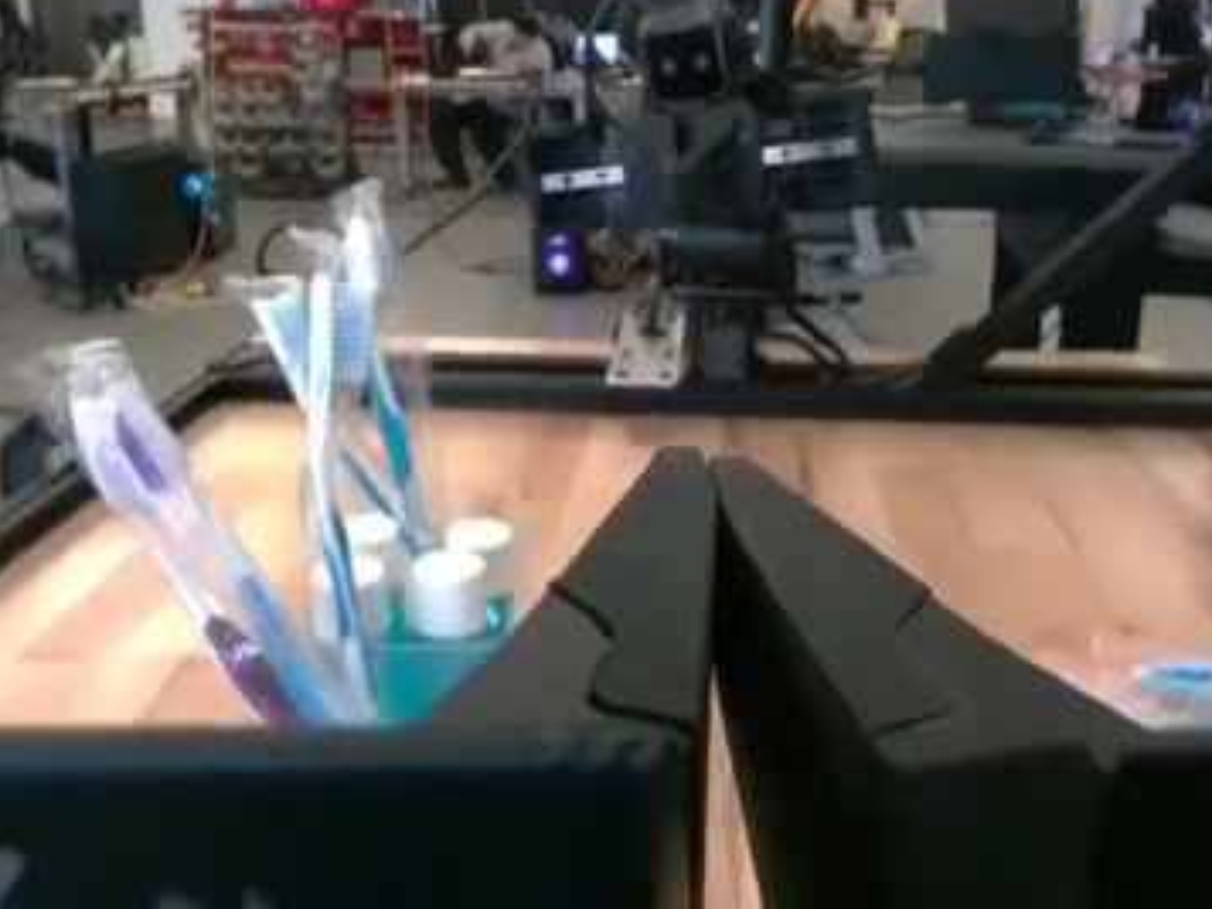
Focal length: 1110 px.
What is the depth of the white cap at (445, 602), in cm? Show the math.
Real size ≈ 2.8 cm
Edges: (445, 549), (445, 638)
Apparent size = 638 - 549 = 89 px
Distance = focal length · real size / apparent size = 1110 · 2.8 / 89 = 34.9 cm
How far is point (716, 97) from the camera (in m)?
0.606
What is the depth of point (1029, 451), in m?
0.714
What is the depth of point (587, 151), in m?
0.629
